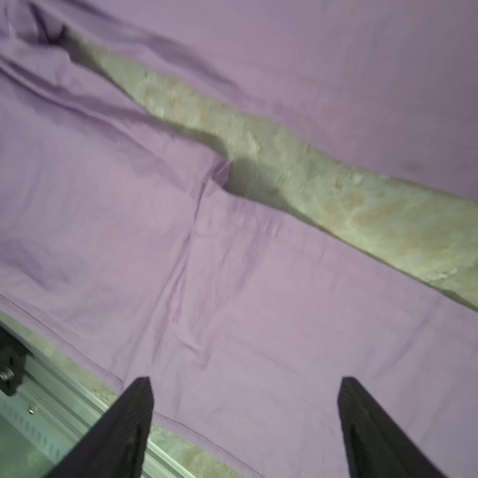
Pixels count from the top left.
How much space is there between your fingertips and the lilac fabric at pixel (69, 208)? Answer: Approximately 249 millimeters.
